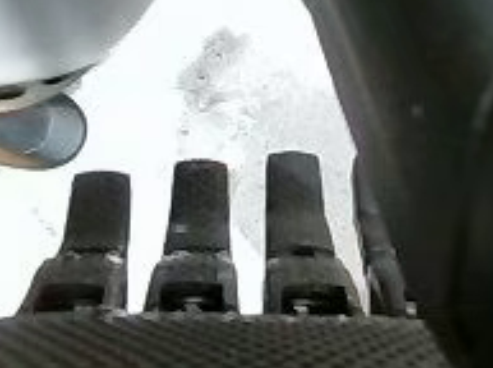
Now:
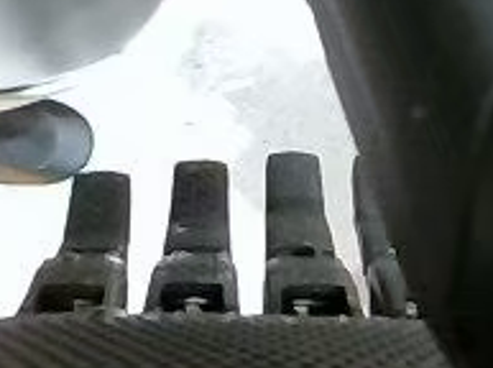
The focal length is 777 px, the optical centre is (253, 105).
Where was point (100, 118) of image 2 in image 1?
[92, 112]
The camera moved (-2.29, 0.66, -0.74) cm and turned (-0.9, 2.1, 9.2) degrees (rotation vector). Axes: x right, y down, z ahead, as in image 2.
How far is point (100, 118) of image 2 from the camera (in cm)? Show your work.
In image 1: (92, 112)
Lens distortion: small
With the camera's turn undone = (92, 112) rotated by (0.9, -2.1, -9.2) degrees = (64, 128)
Disparity in x = 64 − 100 = -36 px
Pixels from centre = 64 − 253 = -189 px
Depth = (focal length × move right − pixels from centre × move ahead) / disparity = (777 × (-2.29) − (-189) × (-0.74)) / (-36) = (-1779.33 − 139.86) / (-36) = -1919.19 / (-36) = 53.3 cm
